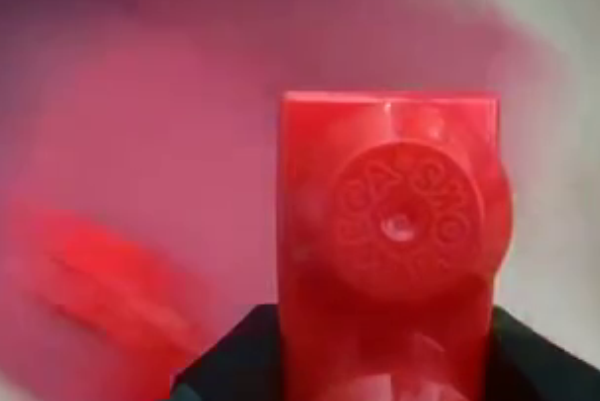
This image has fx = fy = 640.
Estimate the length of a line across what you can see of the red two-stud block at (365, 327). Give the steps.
Real size ≈ 2.8 cm
Endpoints: (281, 327), (488, 327)
Size in pixels = 488 − 281 = 207 px
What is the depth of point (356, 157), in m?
0.078
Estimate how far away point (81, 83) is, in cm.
35.0
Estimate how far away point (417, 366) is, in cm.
8.5
